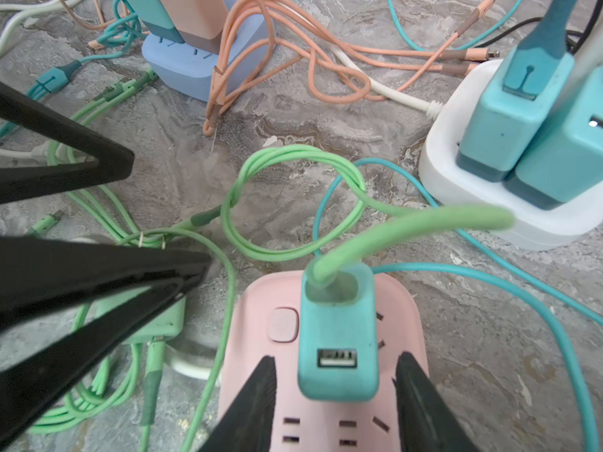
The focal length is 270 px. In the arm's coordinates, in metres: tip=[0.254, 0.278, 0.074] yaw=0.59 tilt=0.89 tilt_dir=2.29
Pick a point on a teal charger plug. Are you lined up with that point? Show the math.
Teal charger plug: at (339, 327)
Going straight down, the gripper lands at: (326, 369)
Error right in the image ≈ 0.007 m
Error up in the image ≈ 0.012 m
Image right, in the arm's axes = (cos(yaw), sin(yaw)) = (cos(0.59), sin(0.59)) = (0.831, 0.556)
Image up, in the arm's axes = (-sin(yaw), cos(yaw)) = (-0.556, 0.831)
Move = error right × image right + error up × image up = 0.007 × (0.831, 0.556) + 0.012 × (-0.556, 0.831) = (-0.001, 0.014) m
Goal = tip + move = (0.254, 0.278) + (-0.001, 0.014) = (0.253, 0.292) m
Distance to move = √((-0.001)² + 0.014²) = 0.014 m
Lined up (within 0.02 m)? 0.014 < 0.02, so yes
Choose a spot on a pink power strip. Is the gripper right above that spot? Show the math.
Pink power strip: at (404, 327)
Going straight down, the gripper lands at: (326, 369)
Error right in the image ≈ 0.032 m
Error up in the image ≈ 0.014 m
Image right, in the arm's axes = (cos(yaw), sin(yaw)) = (cos(0.59), sin(0.59)) = (0.831, 0.556)
Image up, in the arm's axes = (-sin(yaw), cos(yaw)) = (-0.556, 0.831)
Move = error right × image right + error up × image up = 0.032 × (0.831, 0.556) + 0.014 × (-0.556, 0.831) = (0.019, 0.029) m
Goal = tip + move = (0.254, 0.278) + (0.019, 0.029) = (0.273, 0.307) m
Distance to move = √(0.019² + 0.029²) = 0.035 m
Lined up (within 0.02 m)? 0.035 ≥ 0.02, so no
